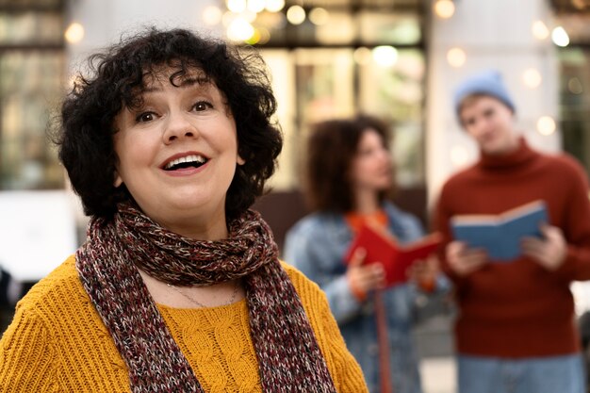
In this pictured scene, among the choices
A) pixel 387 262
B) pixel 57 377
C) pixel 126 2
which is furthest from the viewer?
pixel 126 2

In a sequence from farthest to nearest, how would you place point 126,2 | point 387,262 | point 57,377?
point 126,2
point 387,262
point 57,377

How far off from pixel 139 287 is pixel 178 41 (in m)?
0.55

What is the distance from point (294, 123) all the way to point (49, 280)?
7476mm

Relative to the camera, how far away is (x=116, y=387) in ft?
6.33

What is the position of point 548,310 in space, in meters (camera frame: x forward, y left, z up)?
(4.07, -1.07, -0.48)

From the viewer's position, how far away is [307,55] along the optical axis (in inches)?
372

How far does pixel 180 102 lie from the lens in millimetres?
2066

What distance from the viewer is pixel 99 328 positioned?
1.97m

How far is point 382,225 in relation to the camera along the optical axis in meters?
4.36

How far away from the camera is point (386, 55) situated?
373 inches

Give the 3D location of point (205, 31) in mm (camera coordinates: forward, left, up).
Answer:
(2424, 224, 415)

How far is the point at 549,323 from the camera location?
407cm

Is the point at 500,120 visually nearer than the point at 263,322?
No

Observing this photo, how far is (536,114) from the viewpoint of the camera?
923 centimetres

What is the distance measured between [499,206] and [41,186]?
5.68 meters

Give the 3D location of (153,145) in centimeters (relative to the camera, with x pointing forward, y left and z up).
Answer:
(202, 30, 11)

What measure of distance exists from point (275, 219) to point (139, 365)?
24.0 feet

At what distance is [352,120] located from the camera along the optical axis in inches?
176

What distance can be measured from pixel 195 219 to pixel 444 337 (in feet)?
22.4

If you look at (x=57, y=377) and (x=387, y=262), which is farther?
(x=387, y=262)

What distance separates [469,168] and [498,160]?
0.21m
